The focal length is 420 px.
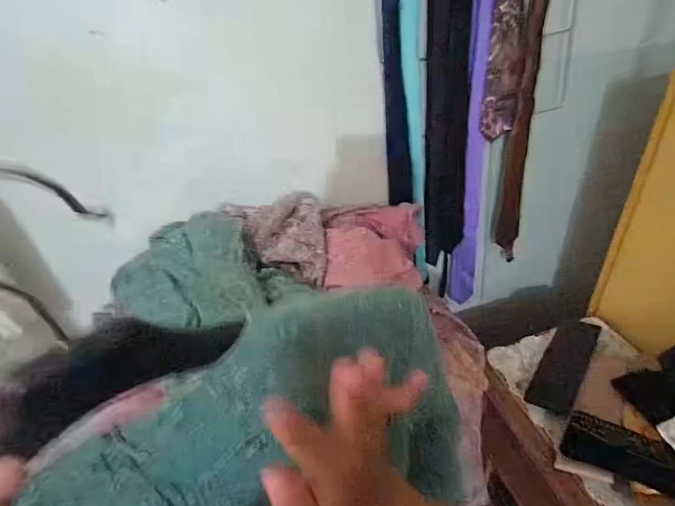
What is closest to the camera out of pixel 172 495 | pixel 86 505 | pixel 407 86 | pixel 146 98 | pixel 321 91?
pixel 86 505

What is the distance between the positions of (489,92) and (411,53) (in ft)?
0.633

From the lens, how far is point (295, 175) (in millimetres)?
1045

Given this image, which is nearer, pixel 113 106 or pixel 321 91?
pixel 113 106

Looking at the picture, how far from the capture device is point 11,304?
768 millimetres

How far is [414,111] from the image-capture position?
0.860 m

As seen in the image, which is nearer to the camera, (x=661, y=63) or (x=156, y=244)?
(x=156, y=244)

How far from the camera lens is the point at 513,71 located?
2.750ft

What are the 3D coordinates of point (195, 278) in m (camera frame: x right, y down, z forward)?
(-0.262, 0.048, 0.822)

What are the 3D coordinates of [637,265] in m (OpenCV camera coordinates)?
(0.735, 0.031, 0.949)

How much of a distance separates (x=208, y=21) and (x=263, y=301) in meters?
0.623

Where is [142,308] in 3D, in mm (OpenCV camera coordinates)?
(-364, 106, 838)

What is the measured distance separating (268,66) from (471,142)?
19.73 inches

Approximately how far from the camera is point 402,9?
2.471 ft

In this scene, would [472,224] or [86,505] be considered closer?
[86,505]

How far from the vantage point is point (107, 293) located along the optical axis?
3.040ft

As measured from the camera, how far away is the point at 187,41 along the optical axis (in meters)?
0.929

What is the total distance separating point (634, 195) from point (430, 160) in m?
0.492

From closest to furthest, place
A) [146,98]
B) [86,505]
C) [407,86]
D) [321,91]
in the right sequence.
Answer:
[86,505]
[407,86]
[146,98]
[321,91]

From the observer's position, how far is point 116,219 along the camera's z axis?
0.911 m

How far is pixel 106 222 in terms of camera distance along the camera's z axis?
90.2 centimetres

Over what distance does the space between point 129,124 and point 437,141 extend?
64.2 cm

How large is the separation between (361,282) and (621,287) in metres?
0.696
